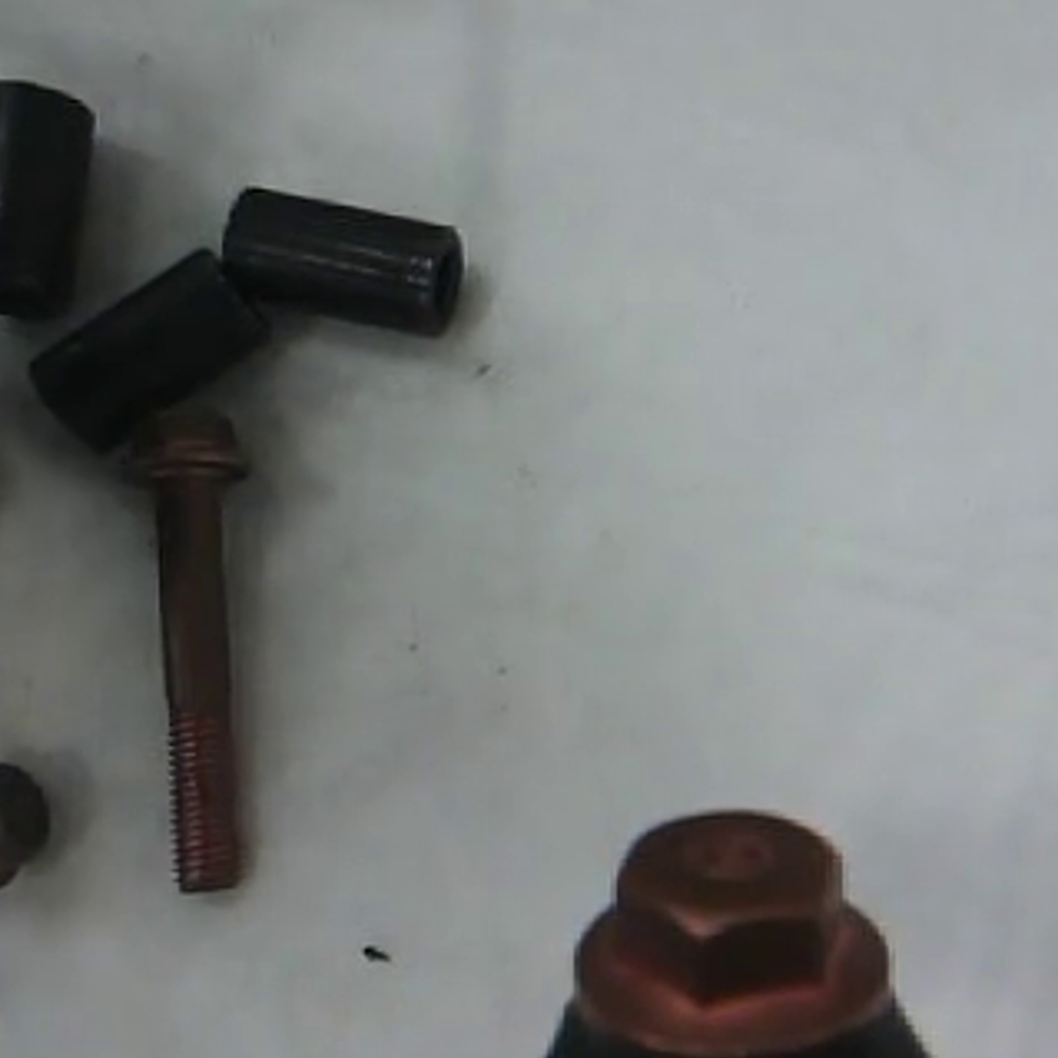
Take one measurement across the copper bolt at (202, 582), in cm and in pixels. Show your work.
Physical span ≈ 7.1 cm
Edges: (183, 409), (236, 883)
Apparent span = √((236 - 183)² + (883 - 409)²) = 477 px
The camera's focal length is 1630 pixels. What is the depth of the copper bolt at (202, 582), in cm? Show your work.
Depth = focal length × physical span / apparent span = 1630 × 7.1 / 477 = 24.3 cm
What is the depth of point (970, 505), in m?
0.249
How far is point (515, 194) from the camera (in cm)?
26.0
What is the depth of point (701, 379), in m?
0.254
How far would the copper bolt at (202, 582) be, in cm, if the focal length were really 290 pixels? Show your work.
Depth = focal length × physical span / apparent span = 290 × 7.1 / 477 = 4.3 cm
